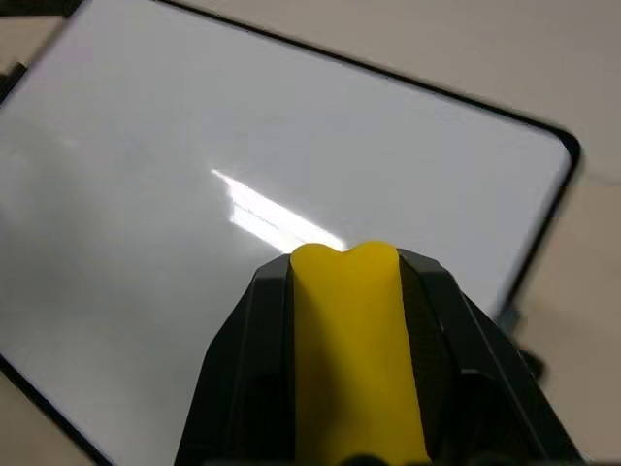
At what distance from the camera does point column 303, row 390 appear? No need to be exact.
8 cm
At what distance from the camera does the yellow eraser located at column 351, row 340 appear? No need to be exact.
8 cm
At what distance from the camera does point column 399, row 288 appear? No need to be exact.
9 cm
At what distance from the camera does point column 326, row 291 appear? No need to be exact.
9 cm
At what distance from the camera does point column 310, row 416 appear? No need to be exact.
8 cm
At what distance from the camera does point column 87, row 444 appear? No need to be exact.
12 cm
